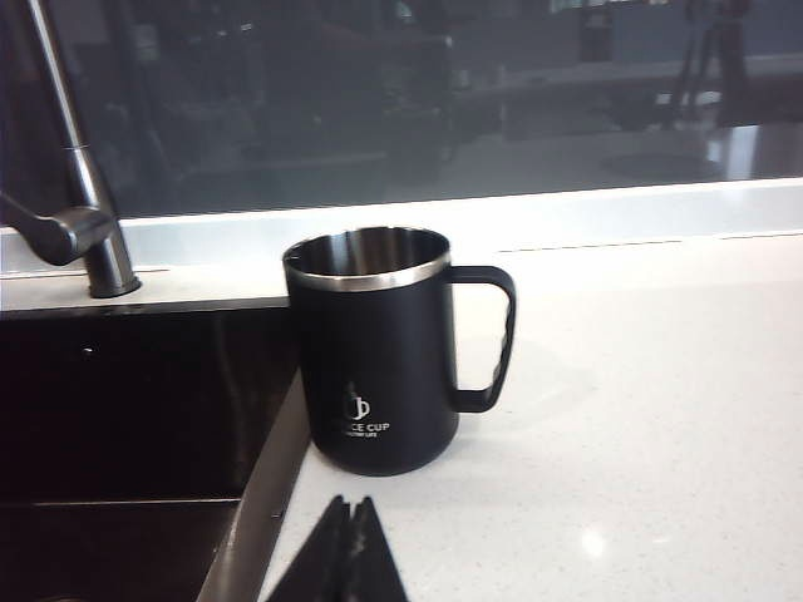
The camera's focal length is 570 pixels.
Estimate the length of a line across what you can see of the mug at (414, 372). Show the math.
True size ≈ 12.6 cm
Edges: (390, 228), (429, 460)
Size in the image = √((429 − 390)² + (460 − 228)²) = 235 px
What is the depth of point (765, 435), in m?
0.30
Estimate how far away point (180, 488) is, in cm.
54.9
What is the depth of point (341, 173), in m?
0.60
